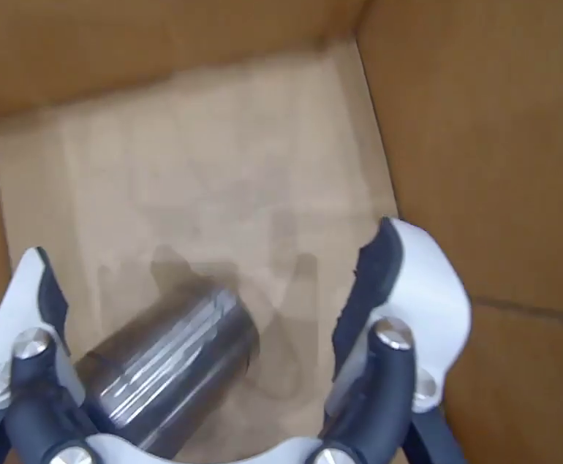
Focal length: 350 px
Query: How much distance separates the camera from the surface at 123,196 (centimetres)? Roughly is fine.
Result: 18 cm
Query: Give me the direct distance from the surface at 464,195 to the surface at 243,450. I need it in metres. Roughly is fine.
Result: 0.16 m
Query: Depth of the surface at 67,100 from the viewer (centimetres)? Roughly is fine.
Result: 18 cm
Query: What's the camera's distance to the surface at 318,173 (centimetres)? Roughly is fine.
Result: 19 cm
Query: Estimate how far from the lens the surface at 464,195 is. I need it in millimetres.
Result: 138 mm
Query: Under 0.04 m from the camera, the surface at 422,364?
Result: no
